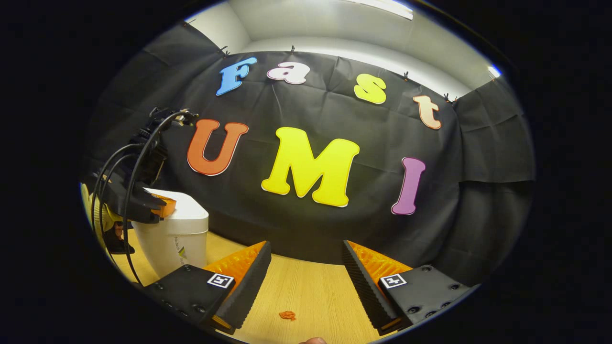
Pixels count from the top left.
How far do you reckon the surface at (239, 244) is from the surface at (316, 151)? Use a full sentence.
The distance from the surface at (239, 244) to the surface at (316, 151) is 25.5 inches.
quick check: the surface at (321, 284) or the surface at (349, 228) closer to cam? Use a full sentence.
Comparing the surface at (321, 284) and the surface at (349, 228), the smaller distance from the camera belongs to the surface at (321, 284).
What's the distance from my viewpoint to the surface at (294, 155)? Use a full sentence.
Seen from the camera, the surface at (294, 155) lies at a depth of 25.9 inches.
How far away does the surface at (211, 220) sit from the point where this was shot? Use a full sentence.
From the viewpoint of this photo, the surface at (211, 220) is 24.1 inches away.
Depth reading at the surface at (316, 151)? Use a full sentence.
By my estimate, the surface at (316, 151) is 26.1 inches from the camera.
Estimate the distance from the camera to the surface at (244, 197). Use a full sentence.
The depth of the surface at (244, 197) is 24.8 inches.
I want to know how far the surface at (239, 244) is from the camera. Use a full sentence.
Seen from the camera, the surface at (239, 244) lies at a depth of 25.4 inches.
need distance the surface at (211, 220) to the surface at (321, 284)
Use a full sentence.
The segment joining the surface at (211, 220) and the surface at (321, 284) has a length of 23.9 inches.
